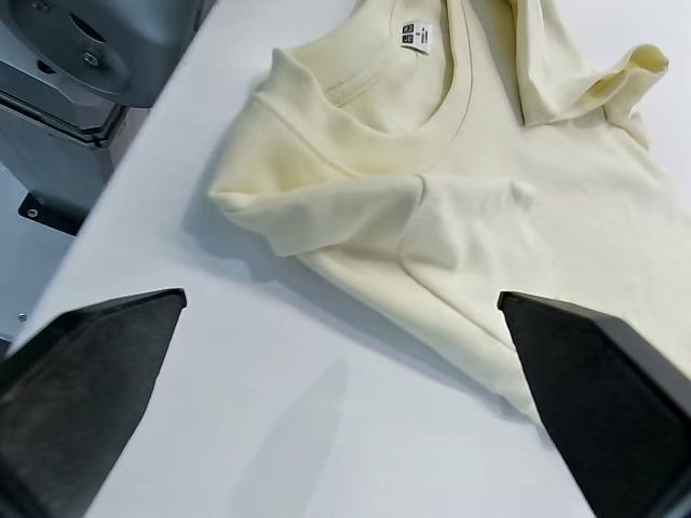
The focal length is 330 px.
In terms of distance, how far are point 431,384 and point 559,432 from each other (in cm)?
9.4

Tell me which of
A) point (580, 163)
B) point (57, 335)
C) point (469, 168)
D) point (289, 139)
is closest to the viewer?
point (57, 335)

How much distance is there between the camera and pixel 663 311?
289 mm

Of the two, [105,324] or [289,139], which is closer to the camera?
[105,324]

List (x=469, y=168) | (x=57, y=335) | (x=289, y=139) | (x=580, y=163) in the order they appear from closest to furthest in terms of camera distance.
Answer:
(x=57, y=335)
(x=289, y=139)
(x=469, y=168)
(x=580, y=163)

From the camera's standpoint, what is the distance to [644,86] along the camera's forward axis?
0.239 m

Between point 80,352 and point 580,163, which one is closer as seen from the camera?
point 80,352

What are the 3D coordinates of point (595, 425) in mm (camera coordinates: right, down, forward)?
(48, 28, 62)

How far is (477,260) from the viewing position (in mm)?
178

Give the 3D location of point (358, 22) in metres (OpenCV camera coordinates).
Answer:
(0.007, -0.118, 0.151)

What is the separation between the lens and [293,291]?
13.4 centimetres

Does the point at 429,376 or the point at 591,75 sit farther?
the point at 591,75

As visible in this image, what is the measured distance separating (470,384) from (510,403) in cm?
3.5

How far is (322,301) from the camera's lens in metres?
0.140

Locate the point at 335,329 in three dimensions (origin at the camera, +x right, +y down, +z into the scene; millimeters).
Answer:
(-4, 23, 143)

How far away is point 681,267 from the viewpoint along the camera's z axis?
32.2 cm

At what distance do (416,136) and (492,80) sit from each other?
0.091m

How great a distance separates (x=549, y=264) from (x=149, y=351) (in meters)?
0.225

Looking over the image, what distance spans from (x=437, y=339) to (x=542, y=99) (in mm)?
176

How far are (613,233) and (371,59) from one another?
0.239m

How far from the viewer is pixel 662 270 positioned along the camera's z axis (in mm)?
298

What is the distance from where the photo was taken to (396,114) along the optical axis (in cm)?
15.8

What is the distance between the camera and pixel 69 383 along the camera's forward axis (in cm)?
6.1
